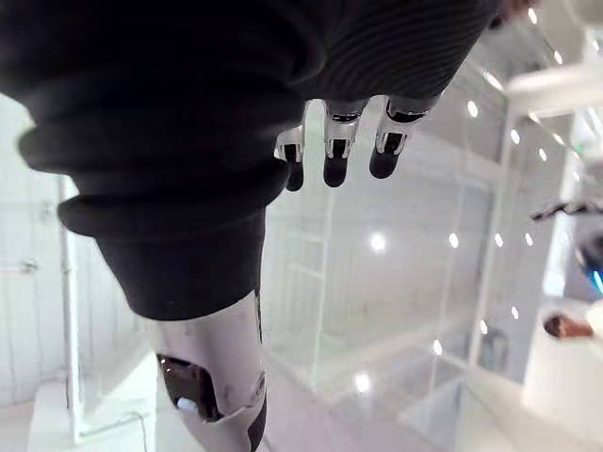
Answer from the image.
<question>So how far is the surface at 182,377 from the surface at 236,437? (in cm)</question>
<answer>2.6</answer>
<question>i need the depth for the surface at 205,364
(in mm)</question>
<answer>69</answer>
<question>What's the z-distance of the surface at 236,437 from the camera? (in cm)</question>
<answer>7.9</answer>
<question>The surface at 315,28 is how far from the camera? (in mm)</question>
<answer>48</answer>
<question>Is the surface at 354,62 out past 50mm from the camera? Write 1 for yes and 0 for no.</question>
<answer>1</answer>
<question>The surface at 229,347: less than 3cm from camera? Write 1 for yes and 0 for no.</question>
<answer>0</answer>
